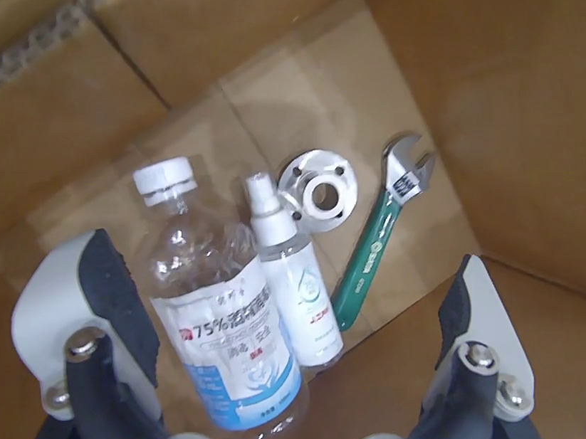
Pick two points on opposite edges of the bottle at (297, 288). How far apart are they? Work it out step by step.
True size ≈ 14.1 cm
Opposite edges: (261, 172), (323, 368)
Apparent size = √((323 - 261)² + (368 - 172)²) = 206 px
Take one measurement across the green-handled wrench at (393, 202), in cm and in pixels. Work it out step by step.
True size ≈ 15.3 cm
Opposite edges: (349, 327), (417, 135)
Apparent size = √((417 - 349)² + (327 - 135)²) = 204 px
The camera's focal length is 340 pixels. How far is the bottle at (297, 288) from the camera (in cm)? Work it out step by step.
Depth = focal length · true size / apparent size = 340 · 14.1 / 206 = 23.3 cm
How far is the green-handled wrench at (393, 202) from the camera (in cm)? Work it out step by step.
Depth = focal length · true size / apparent size = 340 · 15.3 / 204 = 25.5 cm
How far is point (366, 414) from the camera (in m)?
0.224
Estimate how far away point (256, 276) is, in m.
0.198
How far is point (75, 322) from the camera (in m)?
0.086
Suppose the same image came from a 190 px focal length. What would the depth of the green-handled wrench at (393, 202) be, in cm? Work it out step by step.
Depth = focal length · true size / apparent size = 190 · 15.3 / 204 = 14.2 cm
